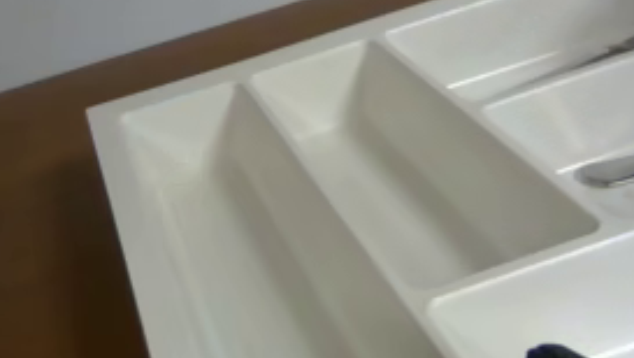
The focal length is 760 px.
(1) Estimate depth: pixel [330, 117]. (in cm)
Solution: approx. 46.2 centimeters
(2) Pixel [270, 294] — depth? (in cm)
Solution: approx. 36.0 centimeters
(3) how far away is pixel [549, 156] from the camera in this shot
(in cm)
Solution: approx. 40.3 centimeters
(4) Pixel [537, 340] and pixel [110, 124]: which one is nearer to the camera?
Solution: pixel [537, 340]
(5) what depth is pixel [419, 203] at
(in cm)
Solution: approx. 40.2 centimeters
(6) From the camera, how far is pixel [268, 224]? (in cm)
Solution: approx. 40.0 centimeters
